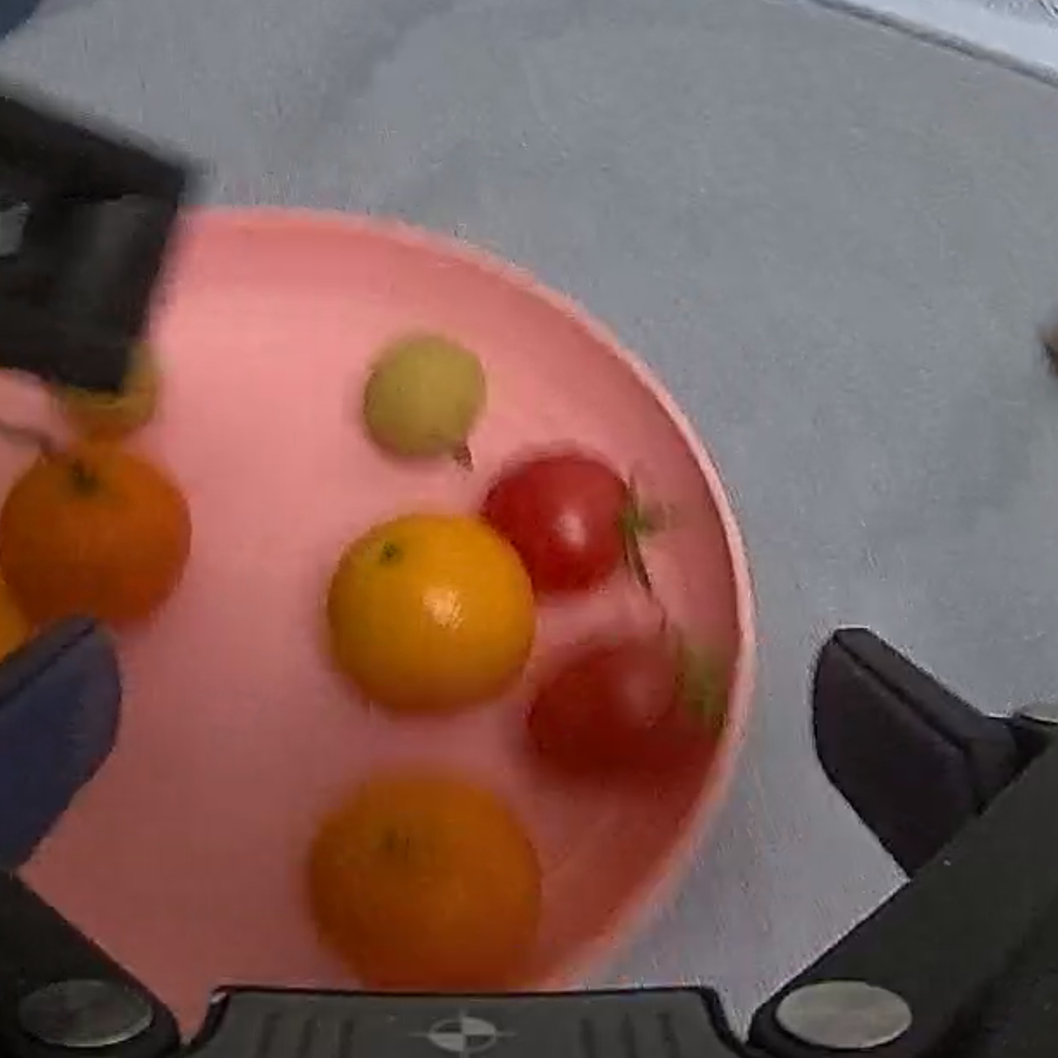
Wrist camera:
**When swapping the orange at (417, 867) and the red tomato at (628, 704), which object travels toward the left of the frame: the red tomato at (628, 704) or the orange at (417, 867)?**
The red tomato.

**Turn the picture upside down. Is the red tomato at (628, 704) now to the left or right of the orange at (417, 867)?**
Left.

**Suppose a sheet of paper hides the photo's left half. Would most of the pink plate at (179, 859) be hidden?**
Yes.

